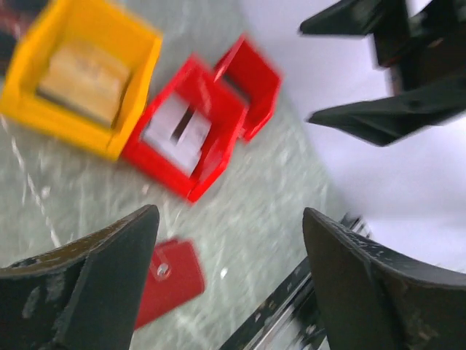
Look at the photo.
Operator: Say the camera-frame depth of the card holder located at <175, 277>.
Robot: 32.8 centimetres.
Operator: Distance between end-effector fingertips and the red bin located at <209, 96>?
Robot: 34.0 centimetres.
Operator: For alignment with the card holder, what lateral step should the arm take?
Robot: 6.7 centimetres to the left.
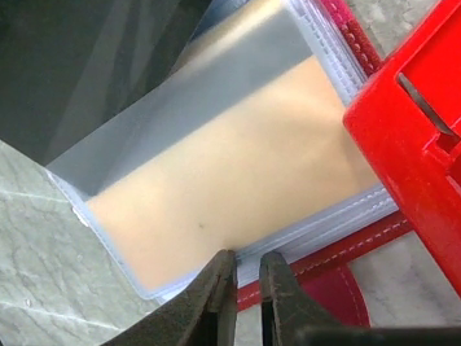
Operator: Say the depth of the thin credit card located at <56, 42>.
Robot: 12.5 centimetres.
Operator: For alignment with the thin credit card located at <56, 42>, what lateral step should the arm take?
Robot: 5.0 centimetres to the left.
